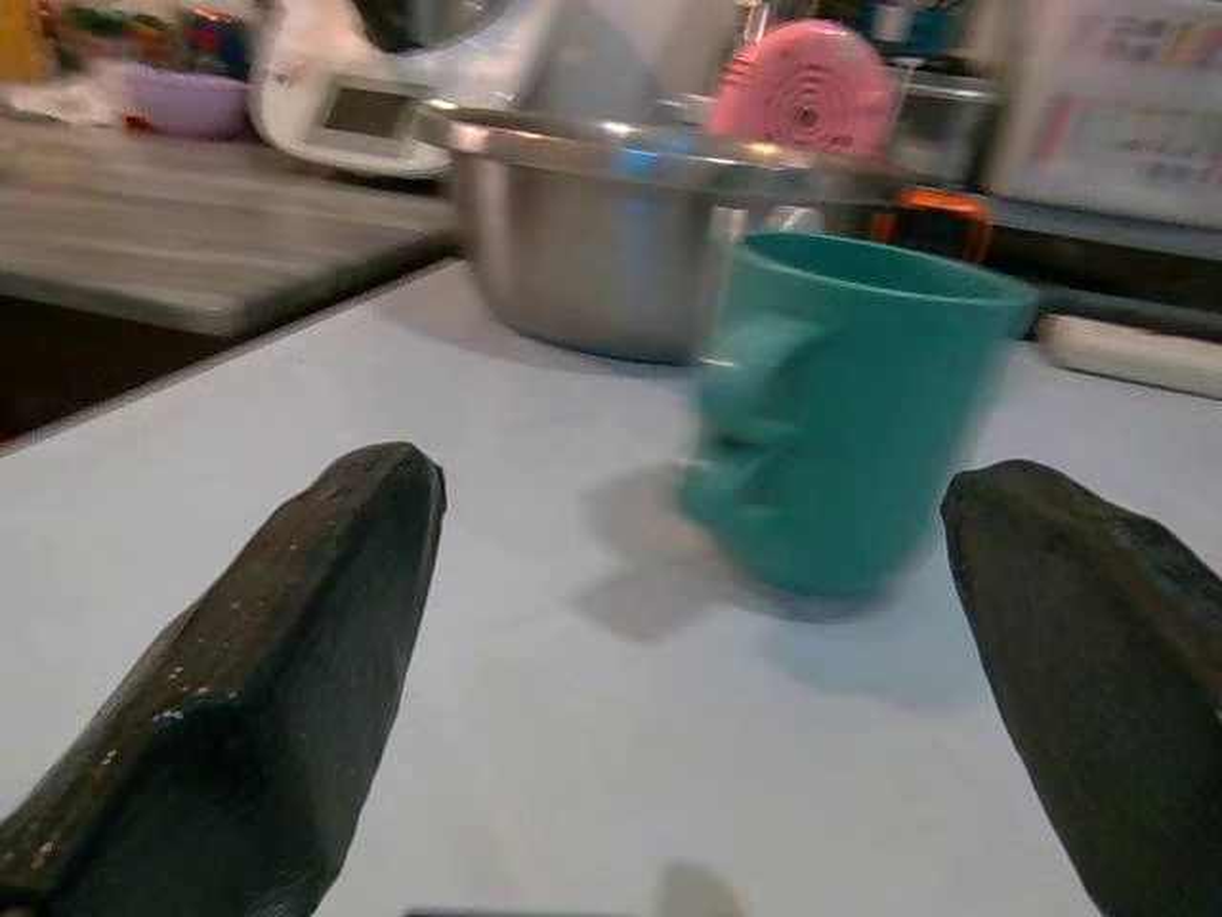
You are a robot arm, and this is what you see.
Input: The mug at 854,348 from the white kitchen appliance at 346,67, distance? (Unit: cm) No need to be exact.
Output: 77 centimetres
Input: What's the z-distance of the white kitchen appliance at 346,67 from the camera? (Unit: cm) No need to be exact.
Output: 78 centimetres
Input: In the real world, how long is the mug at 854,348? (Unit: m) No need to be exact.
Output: 0.11 metres
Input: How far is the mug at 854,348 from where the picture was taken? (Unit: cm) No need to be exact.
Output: 19 centimetres
